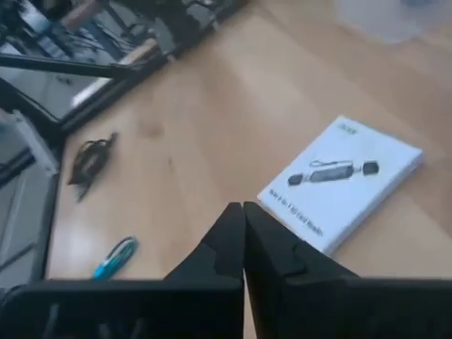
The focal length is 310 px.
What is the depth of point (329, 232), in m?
0.241
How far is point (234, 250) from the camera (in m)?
0.068
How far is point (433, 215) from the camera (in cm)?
22.3
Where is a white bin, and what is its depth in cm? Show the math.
Pixel: (395, 20)
Opposite edges: (342, 21), (443, 21)
Size in the image = 443 − 342 = 101 px
Actual size ≈ 11.8 cm
Distance = focal length × actual size ÷ size in the image = 310 × 11.8 ÷ 101 = 36.2 cm
